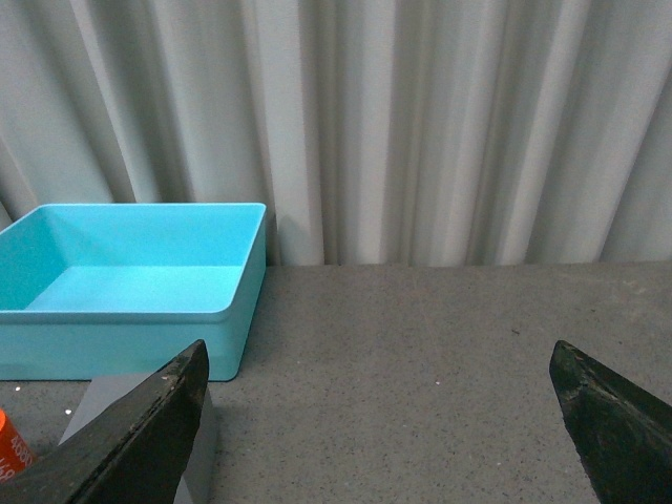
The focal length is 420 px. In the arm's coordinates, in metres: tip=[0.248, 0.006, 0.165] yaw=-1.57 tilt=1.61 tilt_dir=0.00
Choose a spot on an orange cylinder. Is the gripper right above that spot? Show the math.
Orange cylinder: at (17, 456)
Where the gripper would land: below the image
Gap right in the image ~ -0.259 m
Gap up in the image ~ 0.130 m
Image right, in the arm's axes = (cos(yaw), sin(yaw)) = (cos(-1.57), sin(-1.57)) = (0.001, -1.000)
Image up, in the arm's axes = (-sin(yaw), cos(yaw)) = (1.000, 0.001)
Move = gap right * image right + gap up * image up = -0.259 * (0.001, -1.000) + 0.130 * (1.000, 0.001) = (0.130, 0.259) m
Target = tip + move = (0.248, 0.006) + (0.130, 0.259) = (0.378, 0.265) m
Distance to move = sqrt(0.130**2 + 0.259**2) = 0.290 m
Lined up (within 0.02 m)? 0.290 >= 0.02, so no
